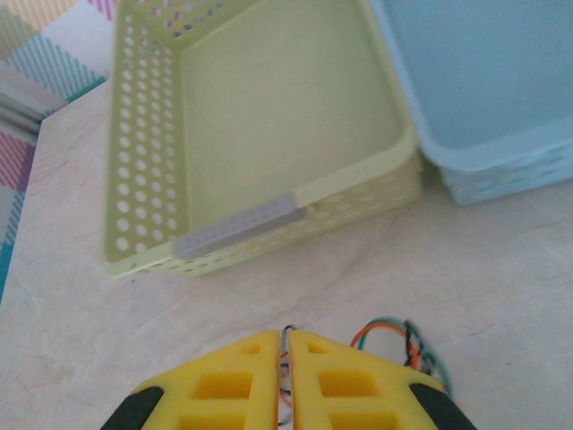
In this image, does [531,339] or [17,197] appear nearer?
[531,339]

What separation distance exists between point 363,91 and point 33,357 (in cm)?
41.7

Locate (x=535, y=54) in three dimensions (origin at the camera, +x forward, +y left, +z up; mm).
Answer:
(214, -156, 100)

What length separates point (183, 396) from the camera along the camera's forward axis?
0.06 metres

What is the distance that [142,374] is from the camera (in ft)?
0.95

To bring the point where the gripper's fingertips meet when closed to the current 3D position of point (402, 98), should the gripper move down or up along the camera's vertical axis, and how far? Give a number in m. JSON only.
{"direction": "up", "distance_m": 0.089}

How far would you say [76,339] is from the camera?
0.34 meters

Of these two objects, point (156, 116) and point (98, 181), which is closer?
point (156, 116)

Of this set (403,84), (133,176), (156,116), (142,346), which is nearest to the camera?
(403,84)

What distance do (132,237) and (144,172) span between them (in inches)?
2.44

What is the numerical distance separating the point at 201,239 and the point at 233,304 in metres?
0.09

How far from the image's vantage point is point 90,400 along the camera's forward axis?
30.8cm

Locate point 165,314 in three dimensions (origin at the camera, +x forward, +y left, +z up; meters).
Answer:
(0.297, 0.098, -0.084)

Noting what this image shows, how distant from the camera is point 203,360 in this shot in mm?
73

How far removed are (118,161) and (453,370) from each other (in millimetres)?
264

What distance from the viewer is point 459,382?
0.18 meters

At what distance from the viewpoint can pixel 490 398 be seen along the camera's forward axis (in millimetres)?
177

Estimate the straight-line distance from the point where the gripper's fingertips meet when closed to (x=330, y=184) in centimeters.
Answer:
9.0

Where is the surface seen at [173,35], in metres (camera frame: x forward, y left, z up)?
(0.377, 0.117, 0.195)

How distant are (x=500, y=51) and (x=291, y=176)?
0.16 m

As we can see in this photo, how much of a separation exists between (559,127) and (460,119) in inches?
4.14

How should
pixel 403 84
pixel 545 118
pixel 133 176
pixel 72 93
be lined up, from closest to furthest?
pixel 403 84 → pixel 545 118 → pixel 133 176 → pixel 72 93

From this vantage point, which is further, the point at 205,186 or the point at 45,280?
the point at 45,280

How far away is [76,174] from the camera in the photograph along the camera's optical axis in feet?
1.44

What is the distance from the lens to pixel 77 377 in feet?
1.06

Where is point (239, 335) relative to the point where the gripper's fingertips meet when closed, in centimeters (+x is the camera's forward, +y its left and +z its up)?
(16.4, 3.1, -5.2)

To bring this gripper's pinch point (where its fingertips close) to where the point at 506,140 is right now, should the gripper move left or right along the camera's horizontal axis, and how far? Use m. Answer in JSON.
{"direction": "right", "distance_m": 0.084}
